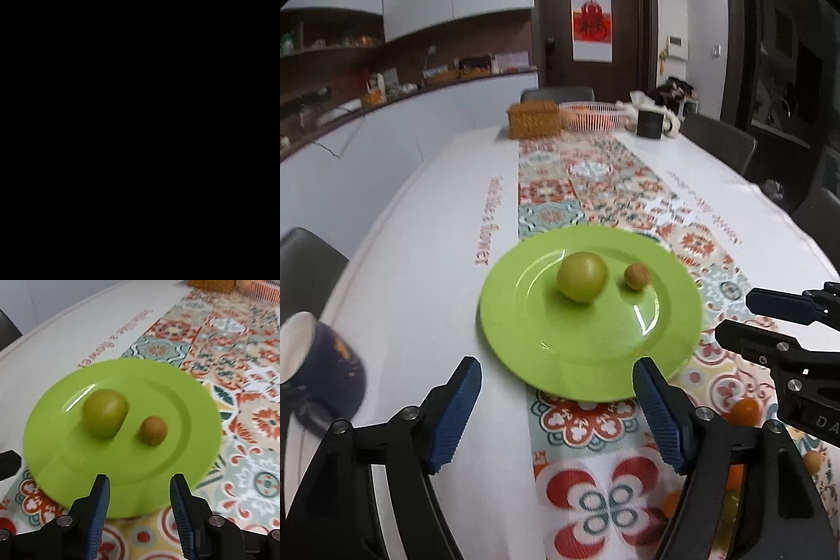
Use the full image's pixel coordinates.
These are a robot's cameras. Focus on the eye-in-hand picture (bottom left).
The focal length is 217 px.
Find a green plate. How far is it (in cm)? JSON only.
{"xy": [74, 461], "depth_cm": 21.3}
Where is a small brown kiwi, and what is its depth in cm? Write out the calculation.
Position in the image: (153, 430)
Endpoints: (146, 444), (160, 417)
Size in the image = √((160 - 146)² + (444 - 417)²) = 30 px
Physical size ≈ 3.1 cm
Depth = focal length · physical size / size in the image = 217 · 3.1 / 30 = 22.4 cm
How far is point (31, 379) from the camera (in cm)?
32.2
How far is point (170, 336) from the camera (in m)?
0.39
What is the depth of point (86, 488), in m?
0.18
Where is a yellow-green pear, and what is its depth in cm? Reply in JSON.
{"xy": [105, 413], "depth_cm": 21.1}
